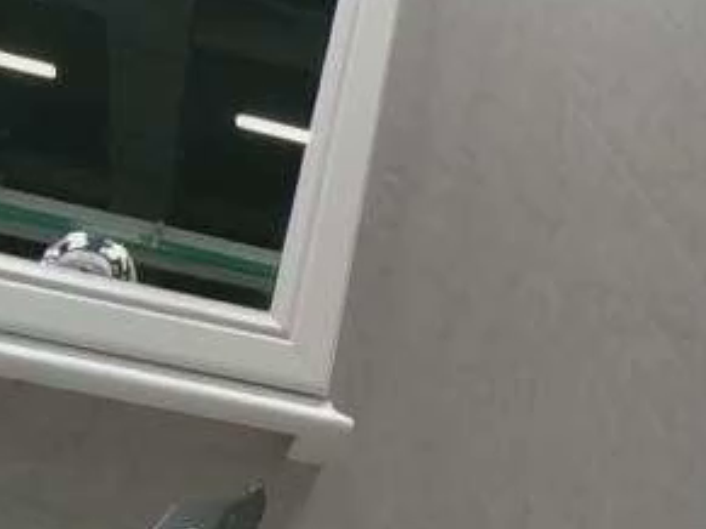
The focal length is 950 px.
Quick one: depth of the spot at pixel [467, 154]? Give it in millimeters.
~827 millimeters

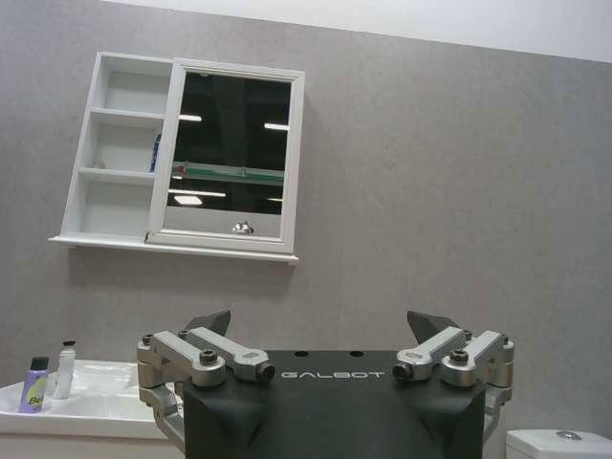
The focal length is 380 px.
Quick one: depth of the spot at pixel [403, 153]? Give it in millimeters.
~1360 millimeters

